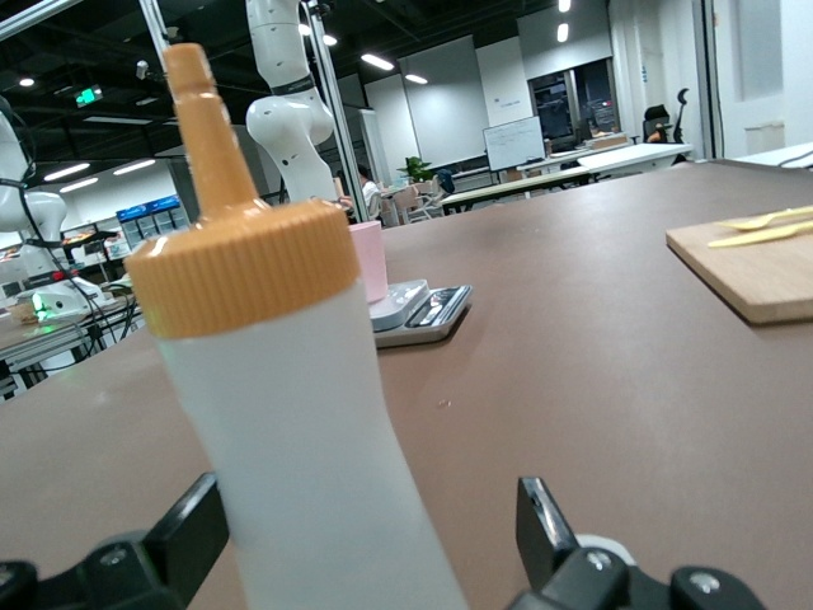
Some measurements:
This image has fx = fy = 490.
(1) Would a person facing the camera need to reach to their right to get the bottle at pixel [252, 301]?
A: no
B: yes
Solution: B
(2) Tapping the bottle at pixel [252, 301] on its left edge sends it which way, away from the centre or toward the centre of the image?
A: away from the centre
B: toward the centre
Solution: B
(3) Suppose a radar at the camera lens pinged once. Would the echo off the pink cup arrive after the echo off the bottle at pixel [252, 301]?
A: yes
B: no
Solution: A
